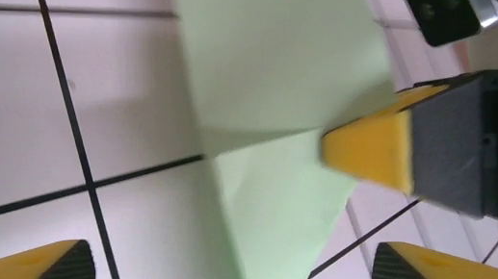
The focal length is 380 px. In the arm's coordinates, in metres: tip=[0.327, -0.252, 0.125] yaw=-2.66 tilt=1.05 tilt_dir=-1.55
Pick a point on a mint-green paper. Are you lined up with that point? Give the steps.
Mint-green paper: pixel (288, 63)
Going straight down, the gripper lands at: (79, 275)
Error right in the picture ≈ 0.058 m
Error up in the picture ≈ 0.096 m
Picture right, in the arm's axes = (cos(yaw), sin(yaw)) = (cos(-2.66), sin(-2.66)) = (-0.886, -0.463)
Picture up, in the arm's axes = (-sin(yaw), cos(yaw)) = (0.463, -0.886)
Move = error right × picture right + error up × picture up = 0.058 × (-0.886, -0.463) + 0.096 × (0.463, -0.886) = (-0.007, -0.112) m
Goal = tip + move = (0.327, -0.252) + (-0.007, -0.112) = (0.320, -0.364) m
Length of the move = √((-0.007)² + (-0.112)²) = 0.112 m
Lined up (within 0.02 m)? 0.112 ≥ 0.02, so no
